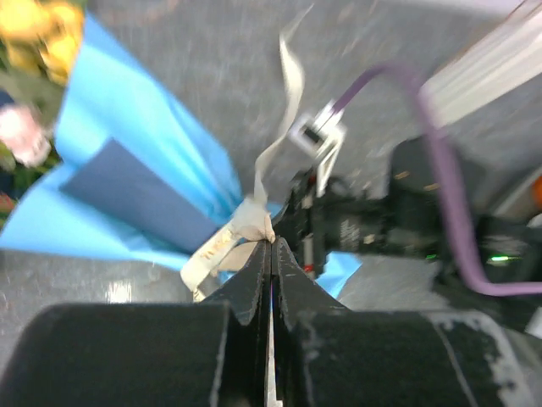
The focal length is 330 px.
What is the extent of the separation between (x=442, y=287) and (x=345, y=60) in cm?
39.9

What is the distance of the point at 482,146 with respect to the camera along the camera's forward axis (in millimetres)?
577

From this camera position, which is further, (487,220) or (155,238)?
(155,238)

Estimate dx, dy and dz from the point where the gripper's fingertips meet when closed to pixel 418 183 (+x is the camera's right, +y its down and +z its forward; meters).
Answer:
(0.099, -0.033, 0.076)

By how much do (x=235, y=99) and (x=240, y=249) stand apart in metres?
0.222

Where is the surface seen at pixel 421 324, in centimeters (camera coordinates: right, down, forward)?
(1.4, 1.2, 3.3)

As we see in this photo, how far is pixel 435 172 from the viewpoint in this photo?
22.7 cm

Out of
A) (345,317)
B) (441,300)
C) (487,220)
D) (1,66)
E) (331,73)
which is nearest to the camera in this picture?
(345,317)

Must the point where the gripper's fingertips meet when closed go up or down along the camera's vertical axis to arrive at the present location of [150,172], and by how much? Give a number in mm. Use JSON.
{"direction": "up", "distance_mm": 51}

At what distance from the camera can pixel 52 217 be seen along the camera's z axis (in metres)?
0.308

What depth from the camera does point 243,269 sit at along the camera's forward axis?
0.346 feet

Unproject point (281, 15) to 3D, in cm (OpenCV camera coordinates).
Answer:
(0.9, -29.5, 51.3)

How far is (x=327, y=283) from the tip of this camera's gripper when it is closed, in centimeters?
27.8

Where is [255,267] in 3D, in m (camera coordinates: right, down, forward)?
(-0.007, 0.020, 0.107)

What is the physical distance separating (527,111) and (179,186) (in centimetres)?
66.6

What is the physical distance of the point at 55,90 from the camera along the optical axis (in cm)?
31.9

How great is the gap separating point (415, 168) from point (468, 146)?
41.6 centimetres

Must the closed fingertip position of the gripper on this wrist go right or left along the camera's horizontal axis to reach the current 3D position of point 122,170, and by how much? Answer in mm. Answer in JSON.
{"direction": "left", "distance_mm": 144}

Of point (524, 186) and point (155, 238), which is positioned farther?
point (524, 186)

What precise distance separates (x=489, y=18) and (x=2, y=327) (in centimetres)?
92.3

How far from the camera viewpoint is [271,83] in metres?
0.483

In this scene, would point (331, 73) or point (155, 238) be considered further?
point (331, 73)

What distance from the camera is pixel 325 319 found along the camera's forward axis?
0.033 metres

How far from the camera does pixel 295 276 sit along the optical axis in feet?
0.322

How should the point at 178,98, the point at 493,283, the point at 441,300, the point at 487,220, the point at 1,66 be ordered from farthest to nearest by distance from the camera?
the point at 441,300, the point at 178,98, the point at 1,66, the point at 487,220, the point at 493,283

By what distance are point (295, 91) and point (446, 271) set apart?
1.087 feet

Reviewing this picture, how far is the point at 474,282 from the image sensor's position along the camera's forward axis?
24.1 cm
